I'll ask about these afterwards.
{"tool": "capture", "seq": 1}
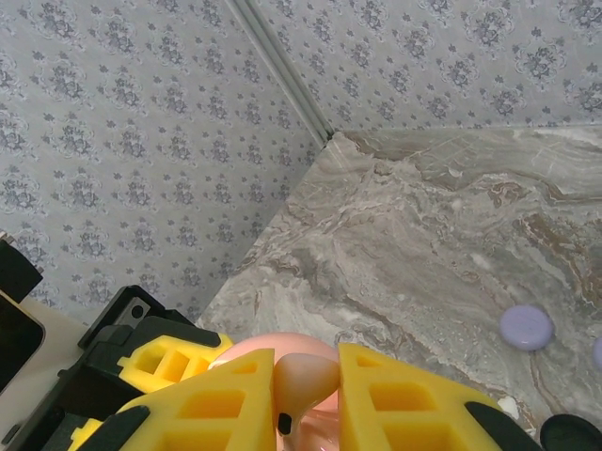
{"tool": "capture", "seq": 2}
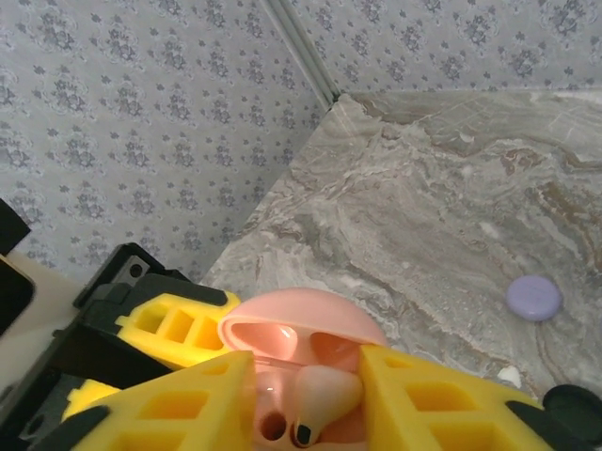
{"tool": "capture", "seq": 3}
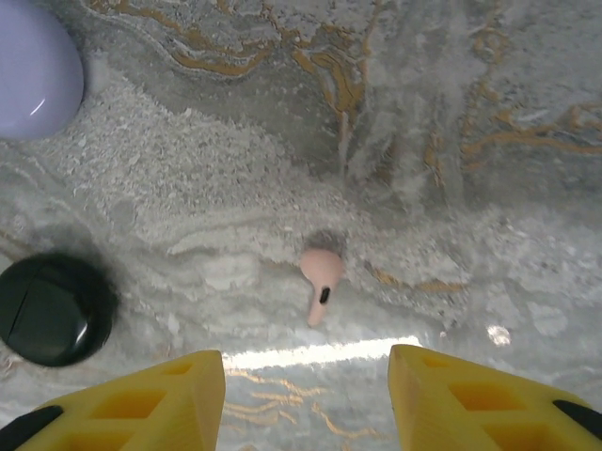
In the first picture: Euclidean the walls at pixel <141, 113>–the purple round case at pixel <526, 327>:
66 cm
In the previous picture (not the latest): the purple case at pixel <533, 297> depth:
38 cm
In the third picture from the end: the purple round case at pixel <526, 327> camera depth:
39 cm
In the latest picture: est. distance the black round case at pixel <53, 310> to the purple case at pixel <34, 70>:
9 cm
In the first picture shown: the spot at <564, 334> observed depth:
38 cm
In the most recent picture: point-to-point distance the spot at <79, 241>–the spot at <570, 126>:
19 cm
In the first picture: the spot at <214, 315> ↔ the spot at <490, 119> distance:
61 cm
